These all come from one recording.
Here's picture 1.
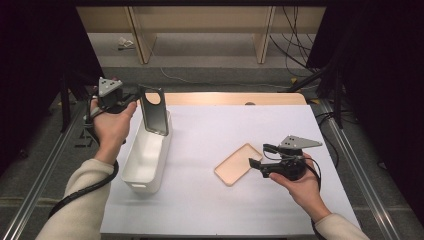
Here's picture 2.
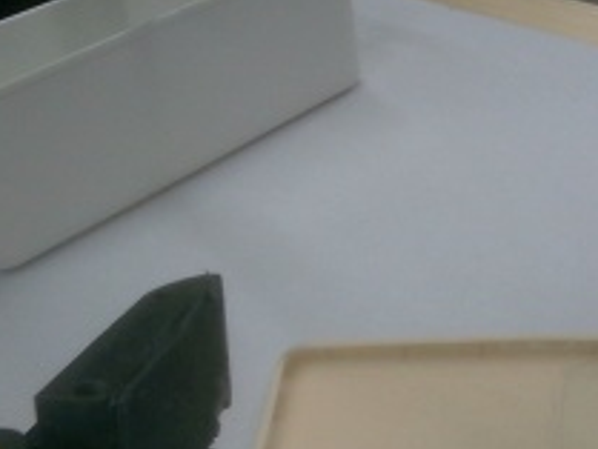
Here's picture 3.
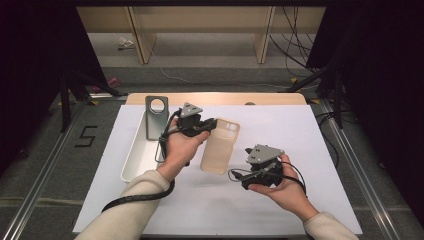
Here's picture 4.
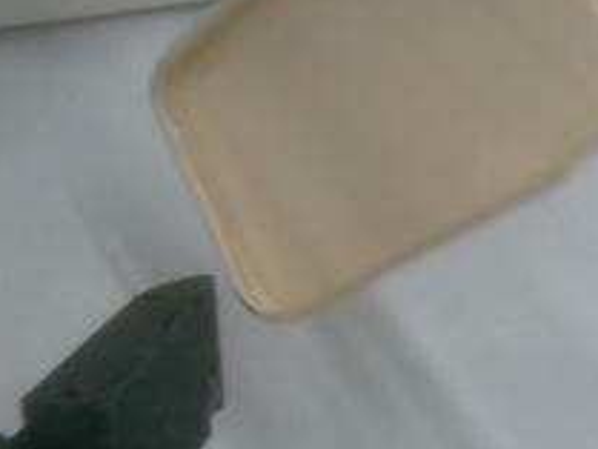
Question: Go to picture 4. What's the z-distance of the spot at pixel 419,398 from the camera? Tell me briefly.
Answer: Around 8.0 inches.

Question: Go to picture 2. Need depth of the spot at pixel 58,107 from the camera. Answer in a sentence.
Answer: I'd say 13.2 inches.

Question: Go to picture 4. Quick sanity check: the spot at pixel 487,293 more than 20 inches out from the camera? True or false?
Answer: false

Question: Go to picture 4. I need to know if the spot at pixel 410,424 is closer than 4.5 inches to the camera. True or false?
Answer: false

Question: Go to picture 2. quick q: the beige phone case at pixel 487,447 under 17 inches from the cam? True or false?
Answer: true

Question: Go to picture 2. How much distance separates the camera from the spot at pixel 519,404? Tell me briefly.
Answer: 8.7 inches or so.

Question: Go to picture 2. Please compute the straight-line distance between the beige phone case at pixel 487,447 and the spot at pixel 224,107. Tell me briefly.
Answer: Best guess: 10.0 inches.

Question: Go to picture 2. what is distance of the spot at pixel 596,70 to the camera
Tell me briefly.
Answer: Close to 15.1 inches.

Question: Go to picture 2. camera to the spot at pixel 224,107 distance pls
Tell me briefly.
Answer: 15.2 inches.

